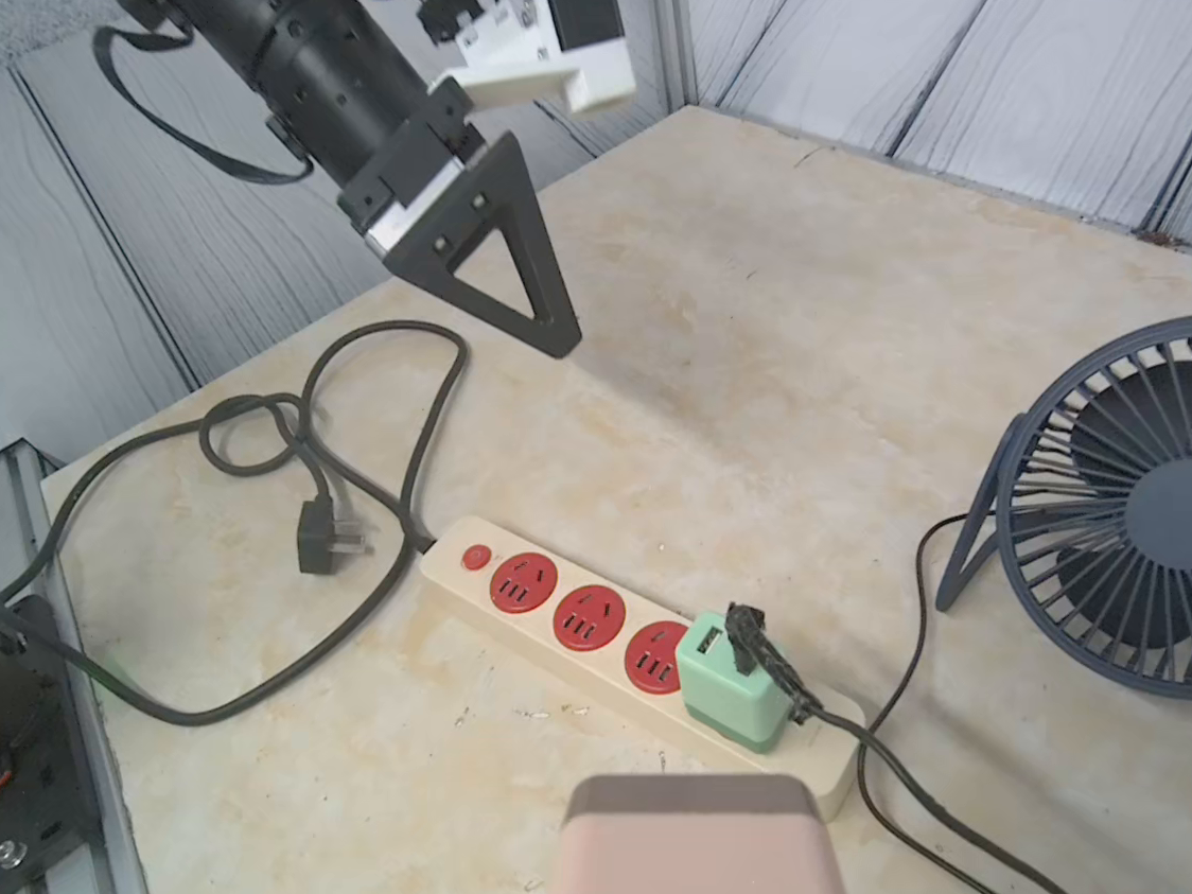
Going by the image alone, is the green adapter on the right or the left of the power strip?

right

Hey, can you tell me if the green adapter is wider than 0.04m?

yes

